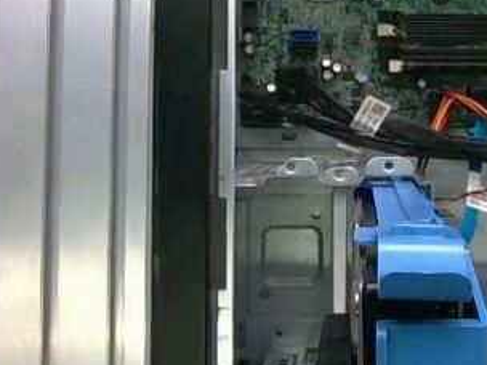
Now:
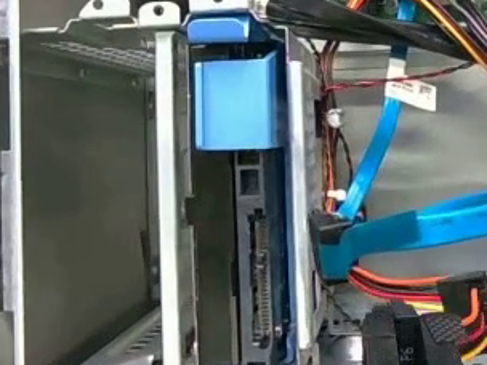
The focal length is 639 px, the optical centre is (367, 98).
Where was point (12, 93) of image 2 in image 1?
[227, 243]
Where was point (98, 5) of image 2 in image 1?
[291, 167]
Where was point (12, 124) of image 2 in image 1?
[226, 267]
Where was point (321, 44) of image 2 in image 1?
[414, 161]
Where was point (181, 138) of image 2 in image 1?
[347, 271]
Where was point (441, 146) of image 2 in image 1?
out of view
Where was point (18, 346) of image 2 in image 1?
out of view
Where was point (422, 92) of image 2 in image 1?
out of view
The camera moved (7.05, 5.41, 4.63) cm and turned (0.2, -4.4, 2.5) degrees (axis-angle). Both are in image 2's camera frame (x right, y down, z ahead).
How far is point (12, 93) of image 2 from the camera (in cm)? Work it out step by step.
In image 1: (227, 243)
Lens distortion: too large to triangulate
Depth by eye ≈ 17.7 cm
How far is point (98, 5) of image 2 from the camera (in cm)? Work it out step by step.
In image 1: (291, 167)
Lens distortion: small
With the camera's turn undone = (291, 167) rotated by (-0.2, 4.4, -2.5) degrees = (343, 171)
Disparity in x = 343 − 98 = 245 px
Pixels from centre = 343 − 367 = -24 px
Depth = (focal length × move right − pixels from centre × move ahead) ÷ disparity = (639 × 7.05 − (-24) × 4.63) ÷ 245 = (4504.95 − (-111.12)) ÷ 245 = 4616.07 ÷ 245 = 18.8 cm
